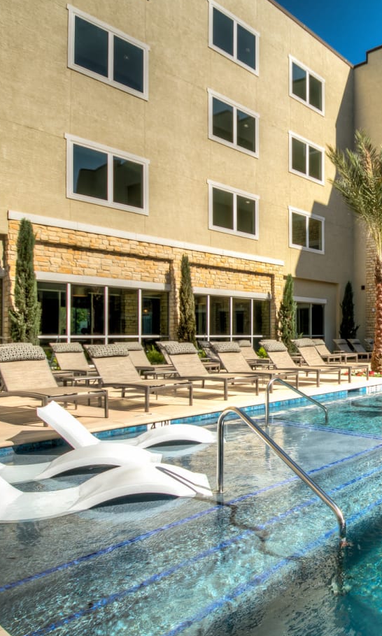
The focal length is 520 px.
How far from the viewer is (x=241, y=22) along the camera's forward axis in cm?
1826

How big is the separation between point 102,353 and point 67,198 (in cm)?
602

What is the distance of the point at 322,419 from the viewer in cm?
811

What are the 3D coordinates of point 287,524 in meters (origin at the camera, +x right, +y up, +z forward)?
(0.71, -1.52, 3.82)

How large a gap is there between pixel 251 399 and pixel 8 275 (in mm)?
6518

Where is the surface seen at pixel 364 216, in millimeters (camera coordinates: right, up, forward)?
(5169, 3025, 15466)

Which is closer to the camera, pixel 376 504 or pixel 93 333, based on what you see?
pixel 376 504

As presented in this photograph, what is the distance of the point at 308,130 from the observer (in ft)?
69.5

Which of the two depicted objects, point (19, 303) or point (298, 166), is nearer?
point (19, 303)

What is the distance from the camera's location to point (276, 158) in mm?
19597

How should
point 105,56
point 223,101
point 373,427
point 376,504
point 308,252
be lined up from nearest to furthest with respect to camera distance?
point 376,504
point 373,427
point 105,56
point 223,101
point 308,252

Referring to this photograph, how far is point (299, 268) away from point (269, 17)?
31.1 ft

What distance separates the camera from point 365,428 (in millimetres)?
7408

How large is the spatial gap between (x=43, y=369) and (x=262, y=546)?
5.32m

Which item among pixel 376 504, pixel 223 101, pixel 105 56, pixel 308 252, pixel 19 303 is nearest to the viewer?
pixel 376 504

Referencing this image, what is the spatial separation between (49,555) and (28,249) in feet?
32.1

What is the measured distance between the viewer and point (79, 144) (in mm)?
13606

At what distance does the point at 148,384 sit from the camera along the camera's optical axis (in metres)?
7.84

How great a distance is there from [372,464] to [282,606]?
2.98 metres

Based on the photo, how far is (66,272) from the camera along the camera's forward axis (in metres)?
13.3

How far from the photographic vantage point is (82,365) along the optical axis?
1077cm

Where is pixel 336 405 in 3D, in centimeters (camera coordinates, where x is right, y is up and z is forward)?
(270, -161, 963)

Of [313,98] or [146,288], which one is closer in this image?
[146,288]
